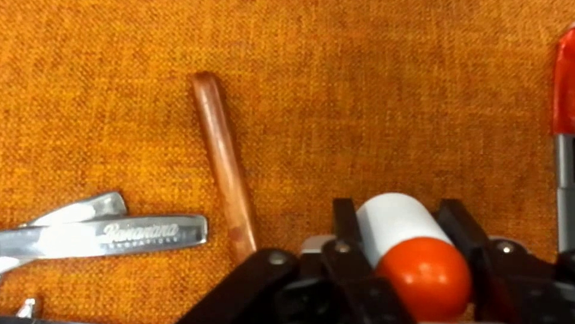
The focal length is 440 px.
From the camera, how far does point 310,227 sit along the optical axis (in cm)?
18.0

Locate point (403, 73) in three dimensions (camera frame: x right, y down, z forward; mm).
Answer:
(52, -40, 196)

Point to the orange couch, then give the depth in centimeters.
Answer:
(327,47), 19.7 centimeters

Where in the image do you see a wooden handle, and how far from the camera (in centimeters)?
(225,161), 17.9 centimeters

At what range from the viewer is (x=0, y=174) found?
183 millimetres

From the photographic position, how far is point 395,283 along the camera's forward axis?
122 millimetres

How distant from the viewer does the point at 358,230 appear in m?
0.138

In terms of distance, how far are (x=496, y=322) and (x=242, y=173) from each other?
0.110 m

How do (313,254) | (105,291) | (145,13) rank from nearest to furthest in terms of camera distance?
(313,254)
(105,291)
(145,13)

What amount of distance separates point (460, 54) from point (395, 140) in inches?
2.05

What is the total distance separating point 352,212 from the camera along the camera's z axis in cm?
15.1

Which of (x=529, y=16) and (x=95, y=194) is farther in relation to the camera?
(x=529, y=16)

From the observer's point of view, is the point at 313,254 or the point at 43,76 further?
the point at 43,76

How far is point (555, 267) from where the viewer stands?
0.116 m

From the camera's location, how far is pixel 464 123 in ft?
0.627

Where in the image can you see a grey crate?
(572, 209)

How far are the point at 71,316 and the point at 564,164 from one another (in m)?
0.208

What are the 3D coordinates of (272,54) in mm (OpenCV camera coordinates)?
(-6, -47, 196)

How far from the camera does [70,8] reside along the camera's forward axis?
198mm

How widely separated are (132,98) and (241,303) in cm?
12.0
